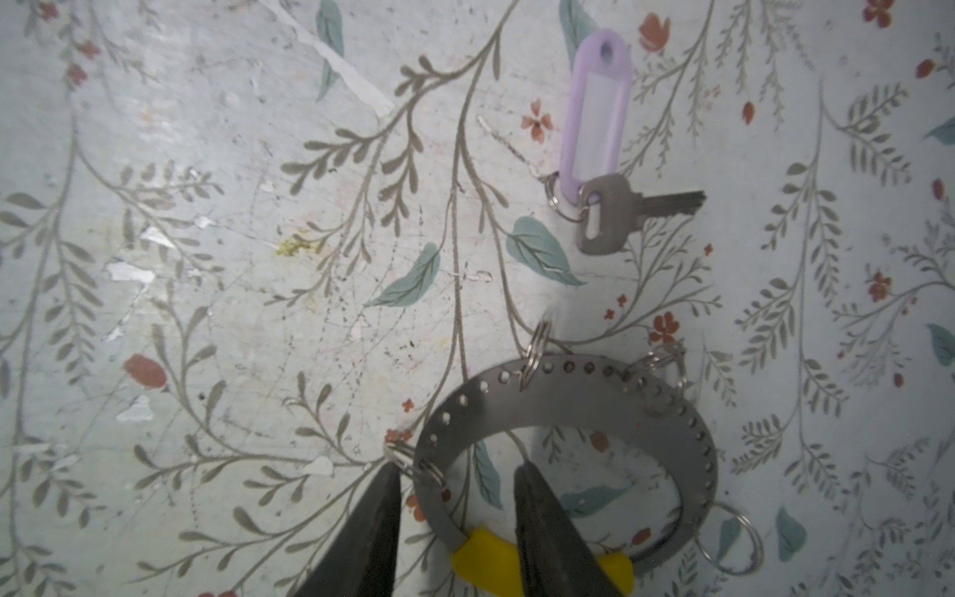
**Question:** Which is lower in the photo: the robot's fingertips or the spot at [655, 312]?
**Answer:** the robot's fingertips

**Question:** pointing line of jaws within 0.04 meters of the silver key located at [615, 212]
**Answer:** nope

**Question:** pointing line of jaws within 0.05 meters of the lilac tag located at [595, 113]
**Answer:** nope

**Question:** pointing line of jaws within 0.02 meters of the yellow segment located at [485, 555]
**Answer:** nope

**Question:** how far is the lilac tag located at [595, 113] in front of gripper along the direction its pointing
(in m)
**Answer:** 0.056 meters

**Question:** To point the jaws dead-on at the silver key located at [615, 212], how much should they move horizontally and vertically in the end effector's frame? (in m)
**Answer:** 0.055 meters to the right, 0.058 meters up

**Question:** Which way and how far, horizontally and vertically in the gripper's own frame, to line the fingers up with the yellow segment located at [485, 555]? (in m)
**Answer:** 0.011 meters to the right, 0.049 meters down

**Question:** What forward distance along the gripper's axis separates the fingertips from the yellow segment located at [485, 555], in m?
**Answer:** 0.007 meters

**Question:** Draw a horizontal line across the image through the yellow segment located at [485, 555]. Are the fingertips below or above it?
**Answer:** above

